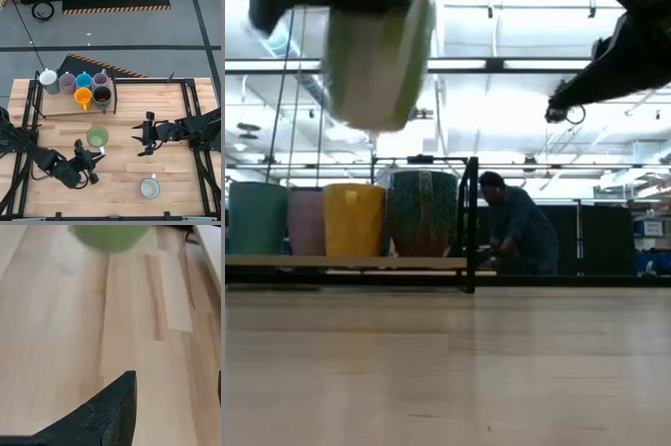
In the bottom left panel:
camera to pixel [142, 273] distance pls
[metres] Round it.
0.45
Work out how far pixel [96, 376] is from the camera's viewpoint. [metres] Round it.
0.31
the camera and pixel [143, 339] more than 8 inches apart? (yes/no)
yes
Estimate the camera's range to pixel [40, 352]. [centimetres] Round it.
32
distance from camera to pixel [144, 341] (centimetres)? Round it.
35
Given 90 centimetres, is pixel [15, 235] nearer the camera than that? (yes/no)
yes
